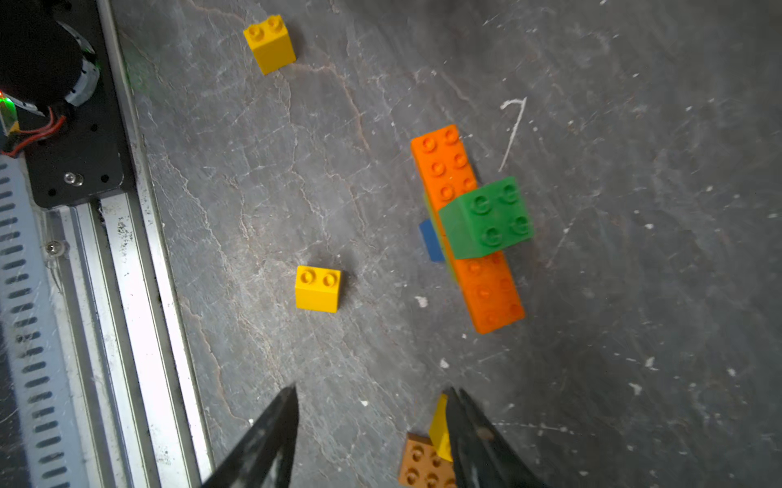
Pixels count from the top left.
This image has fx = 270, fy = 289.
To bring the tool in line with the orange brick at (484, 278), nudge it right.
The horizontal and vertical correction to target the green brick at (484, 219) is 55 millimetres to the right and 35 millimetres up.
